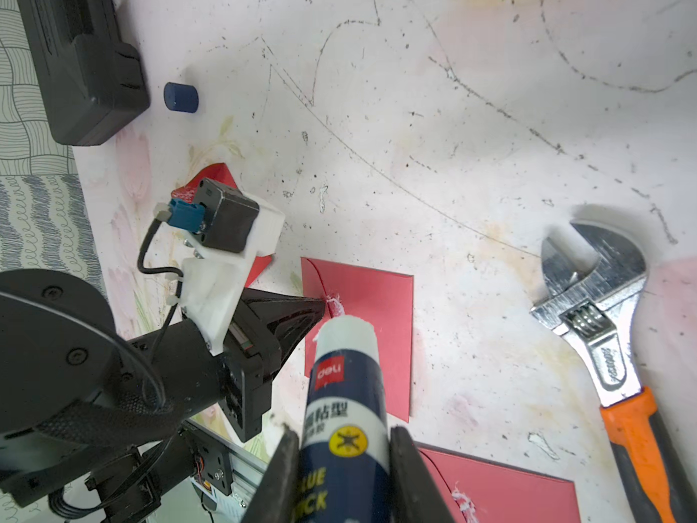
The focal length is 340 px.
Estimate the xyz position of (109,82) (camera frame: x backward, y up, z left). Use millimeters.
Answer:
(-364, 186, 267)

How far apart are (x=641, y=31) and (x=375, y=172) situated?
0.146 m

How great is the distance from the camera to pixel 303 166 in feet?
0.915

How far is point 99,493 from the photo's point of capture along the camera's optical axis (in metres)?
0.407

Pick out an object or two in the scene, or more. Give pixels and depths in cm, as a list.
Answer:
- glue stick [345, 421]: 8.8 cm

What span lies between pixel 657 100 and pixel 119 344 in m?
0.252

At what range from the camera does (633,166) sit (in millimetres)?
159

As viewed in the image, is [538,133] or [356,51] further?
[356,51]

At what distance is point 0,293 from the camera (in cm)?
12.4

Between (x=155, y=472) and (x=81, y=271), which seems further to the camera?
(x=81, y=271)

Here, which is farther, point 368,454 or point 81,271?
point 81,271

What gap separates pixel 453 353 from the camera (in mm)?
234

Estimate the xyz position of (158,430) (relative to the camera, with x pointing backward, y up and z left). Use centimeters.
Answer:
(-18.3, -8.6, 10.5)

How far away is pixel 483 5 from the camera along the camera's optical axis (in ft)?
0.592

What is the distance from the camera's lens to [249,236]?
0.194 meters

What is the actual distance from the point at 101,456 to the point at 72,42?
402mm

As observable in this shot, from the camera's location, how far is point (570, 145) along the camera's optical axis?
0.562 feet
